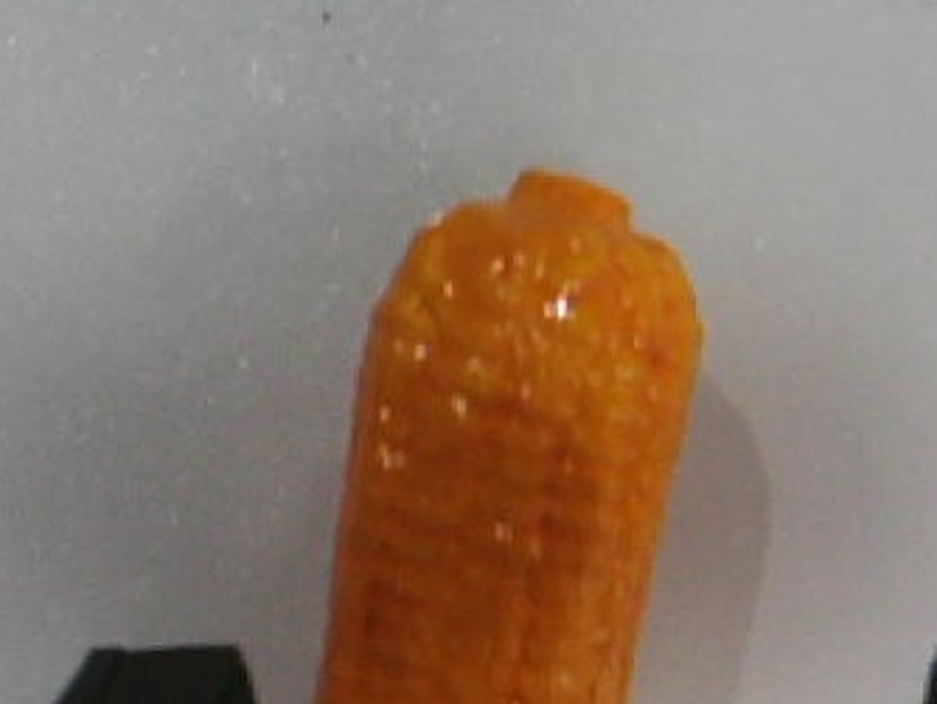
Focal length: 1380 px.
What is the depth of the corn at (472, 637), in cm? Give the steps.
Real size: about 3.9 cm
Endpoints: (333, 610), (630, 669)
Size in the image = sqrt((630 - 333)^2 + (669 - 610)^2) = 303 px
Depth = focal length * real size / size in the image = 1380 * 3.9 / 303 = 17.8 cm
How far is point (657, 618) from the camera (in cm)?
21.6
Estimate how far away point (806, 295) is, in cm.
22.1
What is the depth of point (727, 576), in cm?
21.7
